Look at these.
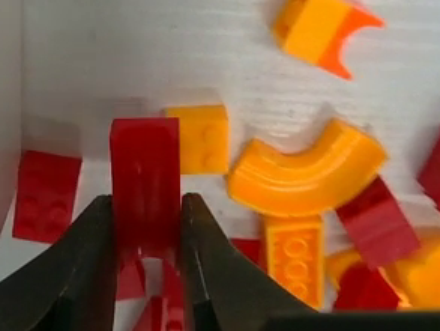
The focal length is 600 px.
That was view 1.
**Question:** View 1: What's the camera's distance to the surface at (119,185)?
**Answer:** 132 millimetres

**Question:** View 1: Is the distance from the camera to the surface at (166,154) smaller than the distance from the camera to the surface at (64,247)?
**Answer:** no

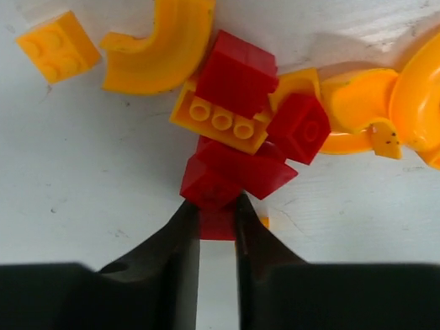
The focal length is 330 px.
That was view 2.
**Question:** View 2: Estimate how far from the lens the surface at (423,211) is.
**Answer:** 146 millimetres

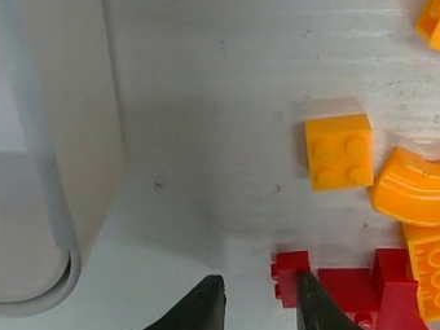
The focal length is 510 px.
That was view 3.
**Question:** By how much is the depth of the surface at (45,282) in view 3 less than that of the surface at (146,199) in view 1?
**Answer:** 22 millimetres

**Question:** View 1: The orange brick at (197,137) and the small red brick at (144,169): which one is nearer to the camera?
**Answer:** the small red brick

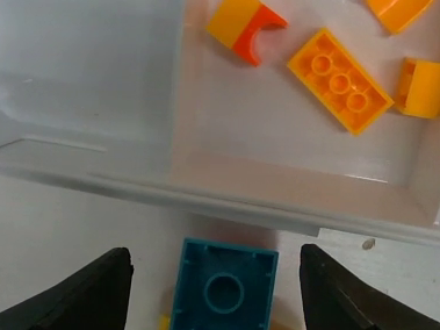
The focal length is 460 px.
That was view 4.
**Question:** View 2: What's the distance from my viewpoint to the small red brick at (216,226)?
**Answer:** 136 millimetres

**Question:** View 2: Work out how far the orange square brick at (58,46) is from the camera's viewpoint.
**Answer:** 97 millimetres

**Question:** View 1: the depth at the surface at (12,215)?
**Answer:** 168 millimetres

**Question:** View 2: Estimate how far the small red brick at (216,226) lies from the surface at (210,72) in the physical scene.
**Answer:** 67 millimetres

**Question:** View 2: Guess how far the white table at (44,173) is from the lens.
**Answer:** 150 millimetres

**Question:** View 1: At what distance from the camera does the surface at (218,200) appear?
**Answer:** 173 millimetres

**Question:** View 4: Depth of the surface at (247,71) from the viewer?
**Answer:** 155 millimetres

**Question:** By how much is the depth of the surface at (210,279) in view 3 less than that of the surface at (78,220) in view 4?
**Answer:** 56 millimetres

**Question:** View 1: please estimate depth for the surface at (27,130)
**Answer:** 155 millimetres

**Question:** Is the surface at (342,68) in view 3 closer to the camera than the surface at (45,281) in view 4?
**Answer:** yes

